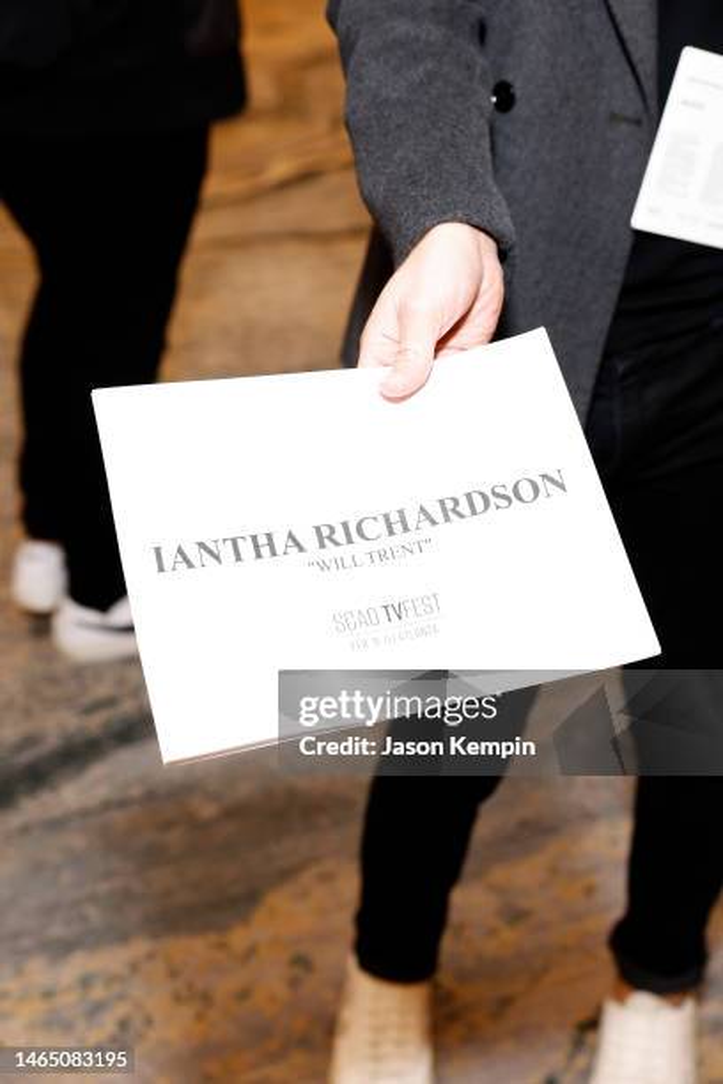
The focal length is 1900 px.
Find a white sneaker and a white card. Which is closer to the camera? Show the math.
White sneaker: at (383, 1031), depth ≈ 175.1 cm
White card: at (360, 532), depth ≈ 114.3 cm
Comparison: 114.3 < 175.1
Answer: white card
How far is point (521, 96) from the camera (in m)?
1.328
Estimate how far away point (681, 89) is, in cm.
134.9
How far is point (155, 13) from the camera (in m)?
1.945
